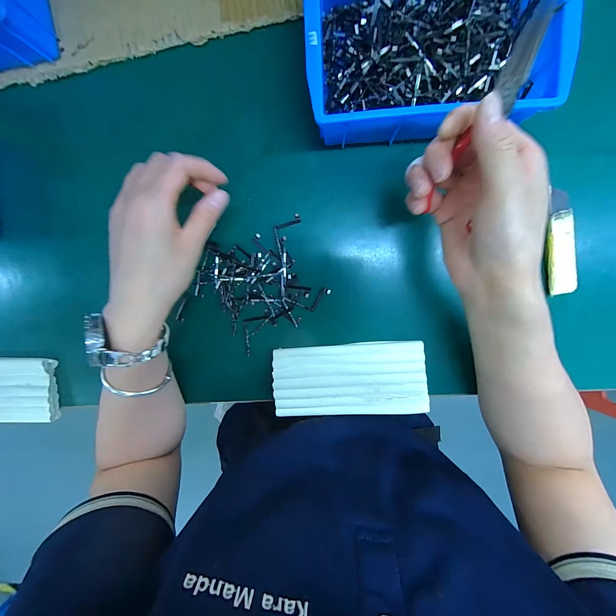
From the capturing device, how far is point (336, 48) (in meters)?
0.267

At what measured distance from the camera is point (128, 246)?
20.9 cm

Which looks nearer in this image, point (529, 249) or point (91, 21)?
point (529, 249)

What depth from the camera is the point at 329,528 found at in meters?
0.207

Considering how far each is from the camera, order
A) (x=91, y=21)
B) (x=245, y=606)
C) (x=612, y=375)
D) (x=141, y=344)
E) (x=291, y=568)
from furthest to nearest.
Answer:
(x=612, y=375) → (x=91, y=21) → (x=141, y=344) → (x=291, y=568) → (x=245, y=606)

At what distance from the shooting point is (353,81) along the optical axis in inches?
10.02

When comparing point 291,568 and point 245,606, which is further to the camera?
point 291,568

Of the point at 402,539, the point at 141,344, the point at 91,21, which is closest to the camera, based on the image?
the point at 402,539

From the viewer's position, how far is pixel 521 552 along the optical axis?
213 mm

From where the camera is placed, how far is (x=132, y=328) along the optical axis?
22.5 centimetres

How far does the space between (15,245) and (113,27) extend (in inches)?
10.19

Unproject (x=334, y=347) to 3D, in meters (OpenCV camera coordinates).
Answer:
(0.029, 0.043, 0.311)

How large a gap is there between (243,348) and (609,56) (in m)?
0.473

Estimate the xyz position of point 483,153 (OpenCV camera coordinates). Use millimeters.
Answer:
(108, -95, 173)

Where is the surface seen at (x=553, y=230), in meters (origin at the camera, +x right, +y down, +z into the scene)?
(0.243, -0.077, 0.280)

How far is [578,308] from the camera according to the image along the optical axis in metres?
0.297

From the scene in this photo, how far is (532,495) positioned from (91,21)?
2.065ft

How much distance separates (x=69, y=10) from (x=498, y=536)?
0.618 m

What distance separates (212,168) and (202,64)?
0.144m

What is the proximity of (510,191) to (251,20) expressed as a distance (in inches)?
11.66

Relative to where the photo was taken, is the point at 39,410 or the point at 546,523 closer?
the point at 546,523

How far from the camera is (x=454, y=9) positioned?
0.243 metres

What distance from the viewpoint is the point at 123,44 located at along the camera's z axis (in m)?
0.286
